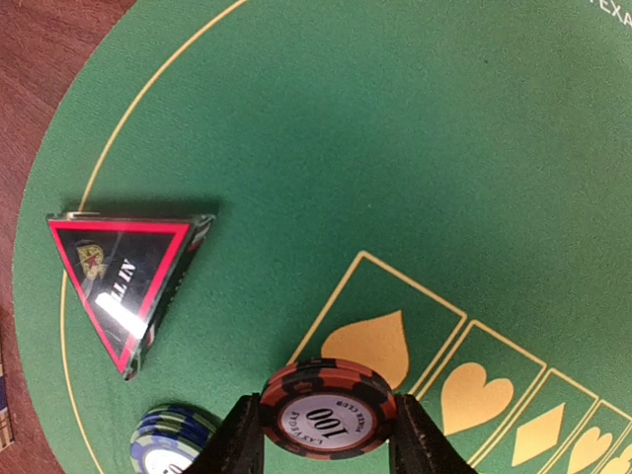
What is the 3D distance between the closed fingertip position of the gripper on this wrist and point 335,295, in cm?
3.7

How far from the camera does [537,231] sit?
9.9 cm

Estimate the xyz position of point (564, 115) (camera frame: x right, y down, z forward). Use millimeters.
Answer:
(90, -44, 96)

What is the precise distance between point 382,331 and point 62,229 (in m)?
0.116

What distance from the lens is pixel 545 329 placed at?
0.333 feet

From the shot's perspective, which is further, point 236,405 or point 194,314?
point 194,314

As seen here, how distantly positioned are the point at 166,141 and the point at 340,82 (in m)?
0.060

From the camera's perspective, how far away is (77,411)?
0.111 meters

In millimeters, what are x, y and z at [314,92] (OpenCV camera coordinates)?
(-2, -44, 98)

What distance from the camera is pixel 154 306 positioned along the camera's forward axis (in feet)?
0.310

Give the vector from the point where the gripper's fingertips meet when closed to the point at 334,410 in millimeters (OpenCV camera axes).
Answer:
(2, -6, -8)

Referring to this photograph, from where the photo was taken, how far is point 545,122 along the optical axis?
0.096 metres

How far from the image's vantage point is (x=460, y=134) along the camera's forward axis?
0.098 meters

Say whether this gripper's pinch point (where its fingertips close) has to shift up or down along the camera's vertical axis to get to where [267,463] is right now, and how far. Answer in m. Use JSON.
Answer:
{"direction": "down", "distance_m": 0.035}

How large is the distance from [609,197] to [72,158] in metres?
0.210

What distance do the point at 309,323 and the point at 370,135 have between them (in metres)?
0.061

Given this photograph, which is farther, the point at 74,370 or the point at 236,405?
the point at 74,370

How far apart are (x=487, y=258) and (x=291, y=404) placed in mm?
75

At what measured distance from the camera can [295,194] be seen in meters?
0.101

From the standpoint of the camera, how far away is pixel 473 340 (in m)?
0.102

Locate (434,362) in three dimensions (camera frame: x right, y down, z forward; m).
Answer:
(0.038, 0.043, 0.103)

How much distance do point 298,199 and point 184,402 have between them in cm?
8.6

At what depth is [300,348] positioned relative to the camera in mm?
104

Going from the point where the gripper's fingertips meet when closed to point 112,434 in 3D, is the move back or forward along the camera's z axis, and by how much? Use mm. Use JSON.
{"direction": "forward", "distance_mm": 19}
